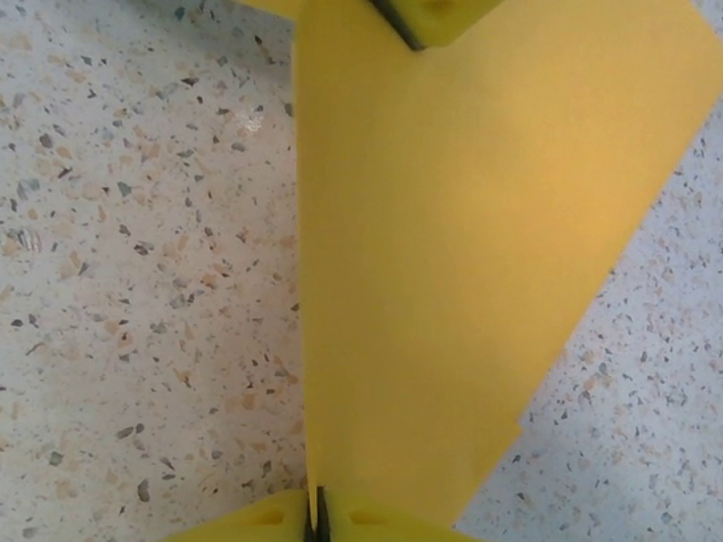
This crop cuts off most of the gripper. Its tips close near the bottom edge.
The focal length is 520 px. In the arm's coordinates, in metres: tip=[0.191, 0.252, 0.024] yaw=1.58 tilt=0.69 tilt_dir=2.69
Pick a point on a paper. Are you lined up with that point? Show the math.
Paper: at (453, 254)
Going straight down, the gripper lands at: (289, 500)
Offset right in the image ≈ 0.039 m
Offset up in the image ≈ 0.055 m
Image right, in the arm's axes = (cos(yaw), sin(yaw)) = (cos(1.58), sin(1.58)) = (-0.009, 1.000)
Image up, in the arm's axes = (-sin(yaw), cos(yaw)) = (-1.000, -0.009)
Move = offset right × image right + offset up × image up = 0.039 × (-0.009, 1.000) + 0.055 × (-1.000, -0.009) = (-0.055, 0.039) m
Target = tip + move = (0.191, 0.252) + (-0.055, 0.039) = (0.136, 0.291) m
Length of the move = √((-0.055)² + 0.039²) = 0.067 m
Lined up (within 0.02 m)? 0.067 ≥ 0.02, so no
